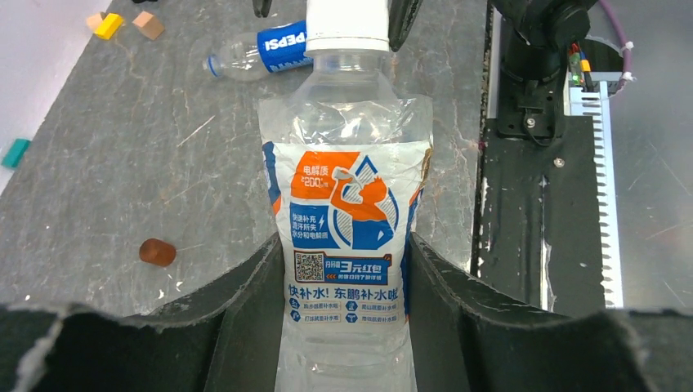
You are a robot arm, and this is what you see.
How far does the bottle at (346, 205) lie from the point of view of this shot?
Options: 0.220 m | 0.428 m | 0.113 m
0.113 m
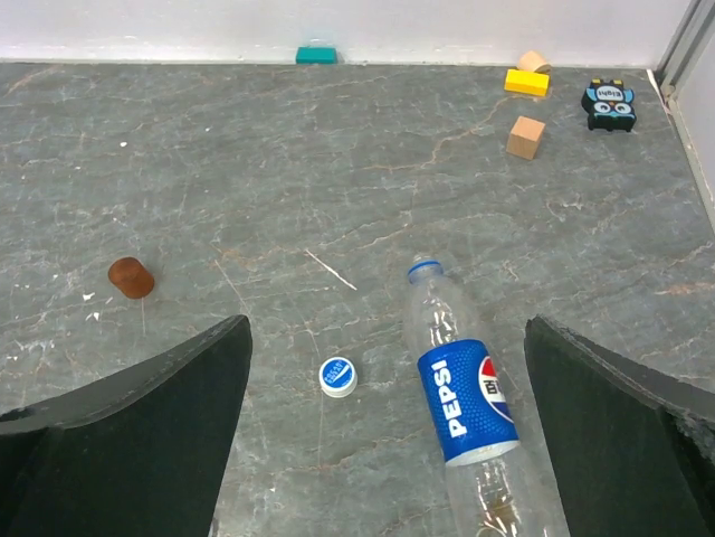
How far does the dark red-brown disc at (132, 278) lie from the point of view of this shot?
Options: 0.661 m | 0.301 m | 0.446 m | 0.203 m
0.446 m
